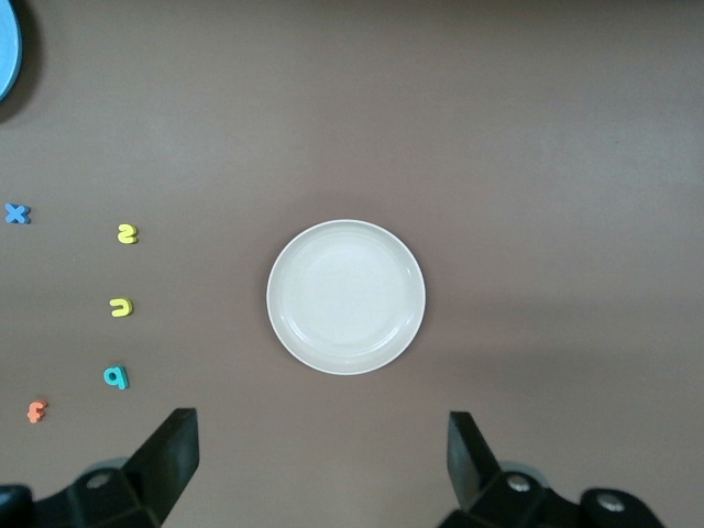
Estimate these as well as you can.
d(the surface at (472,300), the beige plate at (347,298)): 163 millimetres
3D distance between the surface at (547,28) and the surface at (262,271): 462 millimetres
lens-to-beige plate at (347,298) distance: 551 millimetres
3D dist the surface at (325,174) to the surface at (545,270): 308 millimetres
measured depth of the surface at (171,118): 529 millimetres
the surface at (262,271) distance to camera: 554 millimetres
